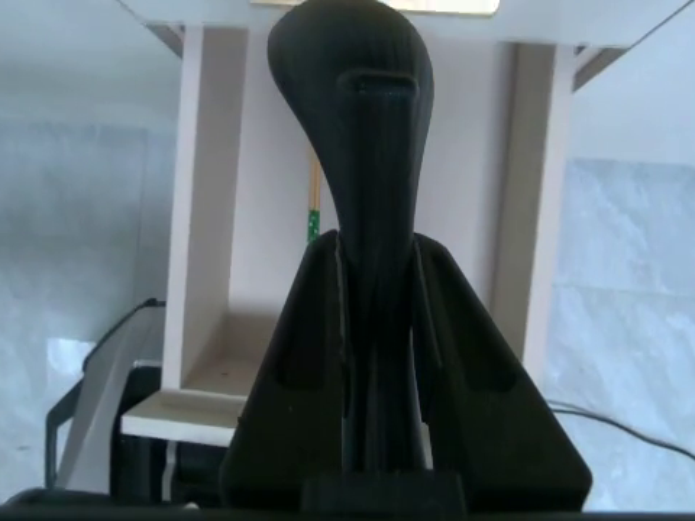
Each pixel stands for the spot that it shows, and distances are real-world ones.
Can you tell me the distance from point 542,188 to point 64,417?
0.832 m

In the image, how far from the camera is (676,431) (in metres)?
0.970

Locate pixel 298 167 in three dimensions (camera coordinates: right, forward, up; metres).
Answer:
(-0.060, 0.582, 0.115)

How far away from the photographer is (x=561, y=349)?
969 mm

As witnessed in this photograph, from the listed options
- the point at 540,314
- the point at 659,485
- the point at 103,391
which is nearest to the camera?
the point at 540,314

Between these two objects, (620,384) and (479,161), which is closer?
(479,161)

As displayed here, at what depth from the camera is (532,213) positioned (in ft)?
1.565

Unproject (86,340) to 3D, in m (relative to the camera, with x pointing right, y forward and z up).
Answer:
(-0.596, 1.066, -0.183)

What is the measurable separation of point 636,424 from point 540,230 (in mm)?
757

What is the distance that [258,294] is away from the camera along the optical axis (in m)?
0.592

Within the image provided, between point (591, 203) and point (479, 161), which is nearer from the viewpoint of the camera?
point (479, 161)

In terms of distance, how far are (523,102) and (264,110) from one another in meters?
0.299

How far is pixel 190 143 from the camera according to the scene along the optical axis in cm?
43.3

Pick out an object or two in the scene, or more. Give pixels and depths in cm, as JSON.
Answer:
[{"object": "drawer", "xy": [206, 217], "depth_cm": 49.0}, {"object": "chopstick", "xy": [312, 196], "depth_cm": 56.5}]

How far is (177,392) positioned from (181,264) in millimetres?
128

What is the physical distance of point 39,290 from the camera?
1.059 metres

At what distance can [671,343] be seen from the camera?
37.30 inches

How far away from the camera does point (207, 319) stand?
51.5 cm
